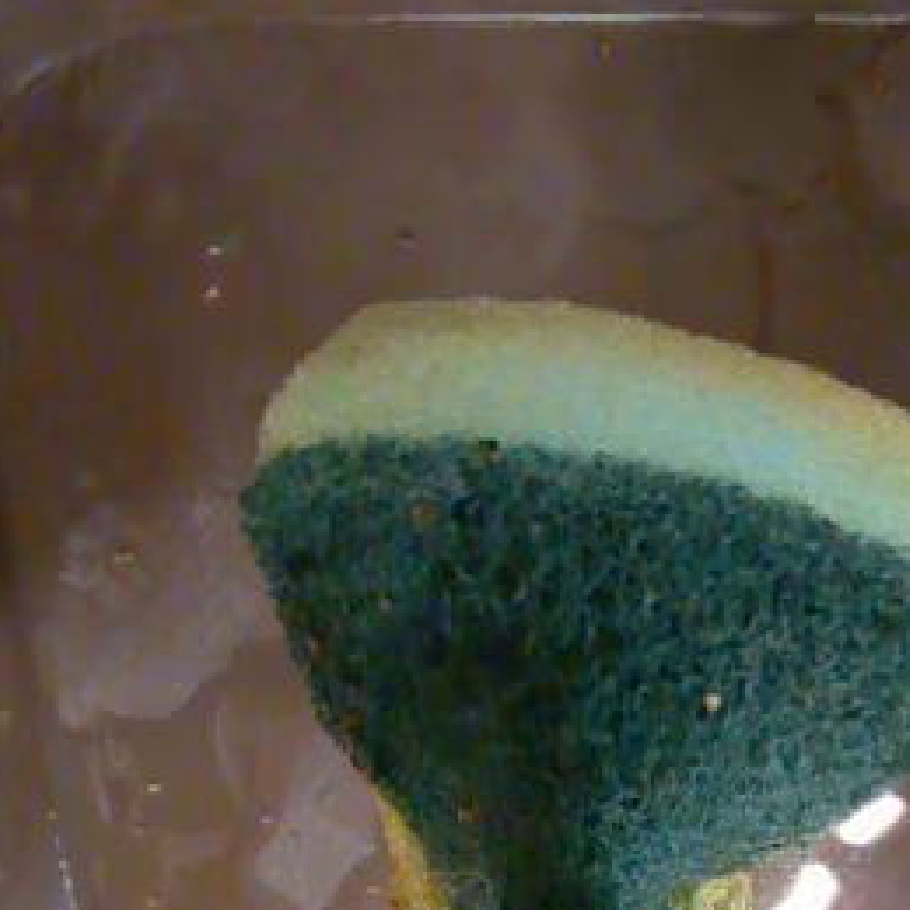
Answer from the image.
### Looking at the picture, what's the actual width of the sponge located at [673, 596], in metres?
0.046 metres or so.

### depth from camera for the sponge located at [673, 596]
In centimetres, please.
That's 7.5 centimetres.

